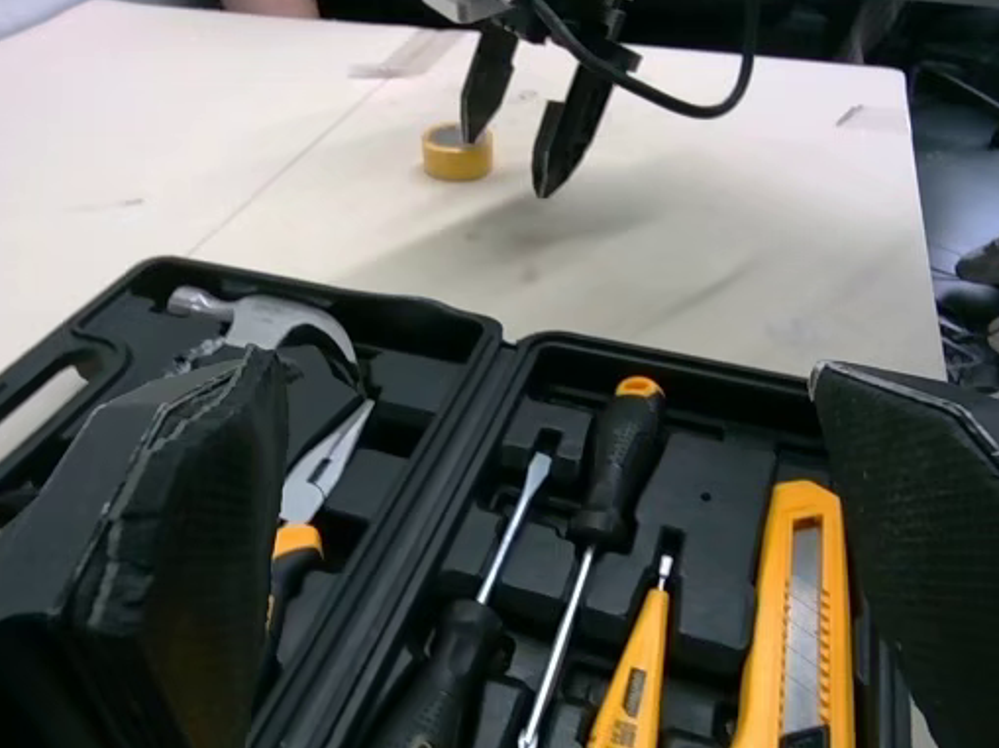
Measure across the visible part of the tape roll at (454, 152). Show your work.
Real size: about 4.5 cm
Edge pixels: (422, 152), (491, 152)
Size in pixels = 491 - 422 = 69 px
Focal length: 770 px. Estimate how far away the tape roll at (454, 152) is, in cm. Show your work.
Distance = focal length * real size / size in pixels = 770 * 4.5 / 69 = 50.2 cm
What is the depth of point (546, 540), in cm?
25.9
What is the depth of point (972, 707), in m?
0.068
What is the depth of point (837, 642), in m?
0.227
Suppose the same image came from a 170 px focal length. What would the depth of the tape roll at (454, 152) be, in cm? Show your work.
Distance = focal length * real size / size in pixels = 170 * 4.5 / 69 = 11.1 cm
